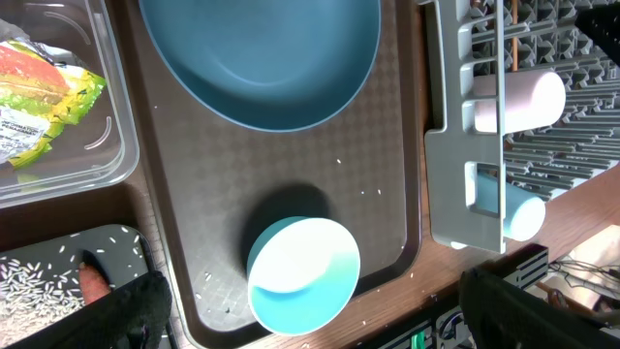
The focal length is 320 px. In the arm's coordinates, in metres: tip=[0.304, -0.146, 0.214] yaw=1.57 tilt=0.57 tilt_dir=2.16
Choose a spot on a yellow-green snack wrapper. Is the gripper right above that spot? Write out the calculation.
Yellow-green snack wrapper: pixel (40, 87)
Where the gripper would land: (197, 178)
Gap right in the picture ≈ -0.096 m
Gap up in the picture ≈ 0.070 m
Picture right, in the arm's axes = (cos(yaw), sin(yaw)) = (cos(1.57), sin(1.57)) = (0.001, 1.000)
Picture up, in the arm's axes = (-sin(yaw), cos(yaw)) = (-1.000, 0.001)
Move = gap right * picture right + gap up * picture up = -0.096 * (0.001, 1.000) + 0.070 * (-1.000, 0.001) = (-0.070, -0.096) m
New position = tip + move = (0.304, -0.146) + (-0.070, -0.096) = (0.234, -0.242) m
Distance to move = sqrt((-0.070)^2 + (-0.096)^2) = 0.119 m
Lined up (within 0.02 m)? 0.119 >= 0.02, so no
